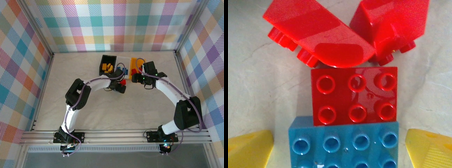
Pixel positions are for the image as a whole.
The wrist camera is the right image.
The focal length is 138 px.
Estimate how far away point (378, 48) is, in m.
0.070
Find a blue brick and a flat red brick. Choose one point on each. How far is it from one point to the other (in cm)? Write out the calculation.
Blue brick: pixel (343, 140), depth: about 7.6 cm
Flat red brick: pixel (355, 96), depth: about 7.4 cm
Gap across the image: about 2.5 cm
Depth gap = 7.6 - 7.4 = 0.2 cm
Total distance = sqrt(gap across the image^2 + depth gap^2) = sqrt(2.5^2 + 0.2^2) = 2.5 cm
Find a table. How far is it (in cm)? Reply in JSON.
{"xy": [256, 88], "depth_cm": 8.9}
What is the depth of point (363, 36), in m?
0.070
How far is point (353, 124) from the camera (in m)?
0.075
